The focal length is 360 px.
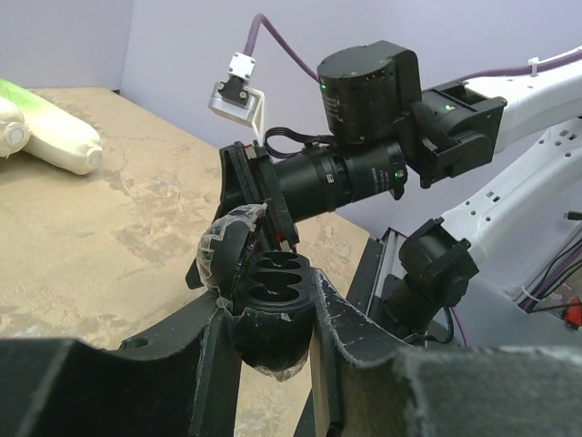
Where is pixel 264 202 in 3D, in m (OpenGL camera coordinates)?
(-0.026, 0.015, -0.282)

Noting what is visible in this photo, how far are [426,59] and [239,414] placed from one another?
627mm

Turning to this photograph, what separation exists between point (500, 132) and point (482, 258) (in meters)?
0.17

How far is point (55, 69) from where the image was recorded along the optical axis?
69.6cm

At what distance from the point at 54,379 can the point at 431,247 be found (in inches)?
17.52

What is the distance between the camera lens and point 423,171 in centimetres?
30.2

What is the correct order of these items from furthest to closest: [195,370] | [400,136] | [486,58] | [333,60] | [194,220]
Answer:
[486,58], [194,220], [400,136], [333,60], [195,370]

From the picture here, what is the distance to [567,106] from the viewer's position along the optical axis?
332 millimetres

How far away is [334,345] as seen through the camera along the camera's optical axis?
7.5 cm

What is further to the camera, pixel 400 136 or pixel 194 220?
pixel 194 220

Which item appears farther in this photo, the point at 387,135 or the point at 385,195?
the point at 385,195

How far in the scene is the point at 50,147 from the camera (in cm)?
45.7

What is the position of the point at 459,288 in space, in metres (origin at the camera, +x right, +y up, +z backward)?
(0.196, -0.081, -0.425)

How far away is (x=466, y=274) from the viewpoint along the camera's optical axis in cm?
42.8

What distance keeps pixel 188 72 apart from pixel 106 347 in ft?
2.17

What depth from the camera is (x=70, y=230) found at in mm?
409

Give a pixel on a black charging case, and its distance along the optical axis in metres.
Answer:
(274, 293), 0.114 metres

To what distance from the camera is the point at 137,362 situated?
0.04 metres
